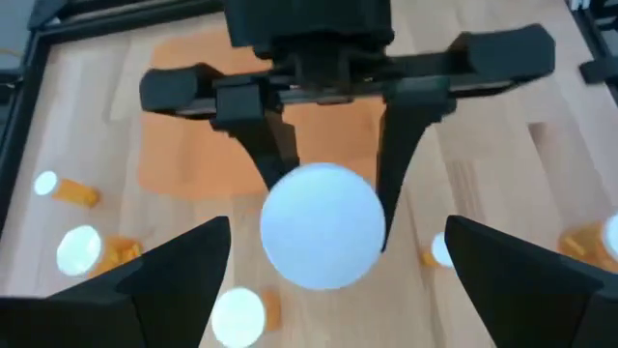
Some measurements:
1. Distance from the jaw tips to the small bottle at [589, 242] along the approach axis, in cm? Just the number.
12.6
2. 9 cm forward along the gripper axis — would that still leave it short of the round cap at [78, 251]?
yes
3. Please tell me the depth of the white cap at [323, 225] as seen from the camera. Report lengths in cm. Just the number.
11.0
4. What's the horizontal offset of the white cap at [323, 225] from the tool tip in this view, in cm? Just the number. Count left as positive.
+0.6
5. Determine the lateral and vertical displacement of the end effector required to align it with the round cap at [78, 251] in the gripper's own frame. Report lengths in cm. Just the number. Use signs: + is left and down.
+22.5, +10.6
6. alignment move for the small bottle at [589, 242], in cm? Just the number. Use signs: + is left and down.
-21.8, +8.2
